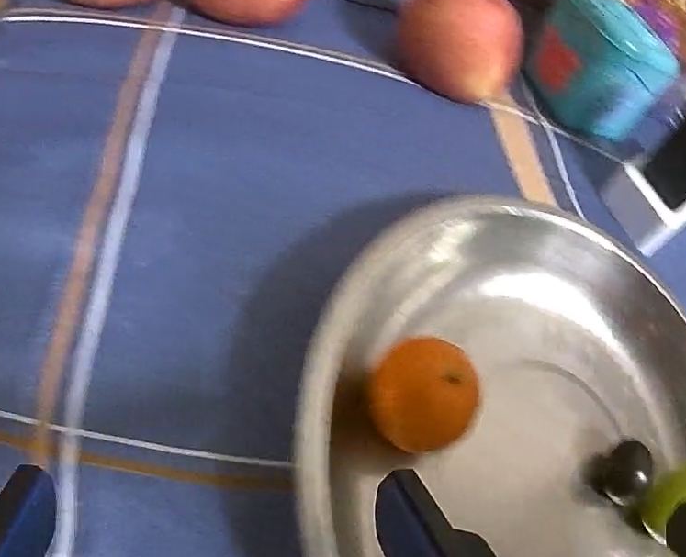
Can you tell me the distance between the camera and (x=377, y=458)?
18.6 centimetres

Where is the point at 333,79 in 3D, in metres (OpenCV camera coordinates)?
(-0.001, -0.107, 0.292)

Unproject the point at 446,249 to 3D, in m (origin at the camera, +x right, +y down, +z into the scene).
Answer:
(0.042, -0.012, 0.224)

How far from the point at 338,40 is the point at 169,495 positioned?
0.270m

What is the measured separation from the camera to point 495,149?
0.306m

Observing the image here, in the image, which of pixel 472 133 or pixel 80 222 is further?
pixel 472 133

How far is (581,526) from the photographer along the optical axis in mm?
204

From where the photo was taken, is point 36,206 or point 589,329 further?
point 589,329

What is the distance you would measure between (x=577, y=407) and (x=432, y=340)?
0.313 feet

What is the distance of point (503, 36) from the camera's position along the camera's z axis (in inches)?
11.41

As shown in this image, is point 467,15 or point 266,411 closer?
point 266,411

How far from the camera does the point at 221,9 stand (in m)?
0.284

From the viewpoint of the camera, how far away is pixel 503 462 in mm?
206

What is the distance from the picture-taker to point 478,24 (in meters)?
0.283

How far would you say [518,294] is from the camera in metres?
0.248

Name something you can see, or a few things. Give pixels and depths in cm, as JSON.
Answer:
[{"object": "tablecloth", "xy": [200, 191], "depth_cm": 22.2}]

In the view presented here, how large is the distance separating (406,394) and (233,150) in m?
0.131

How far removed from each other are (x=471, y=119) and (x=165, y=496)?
25.8 centimetres
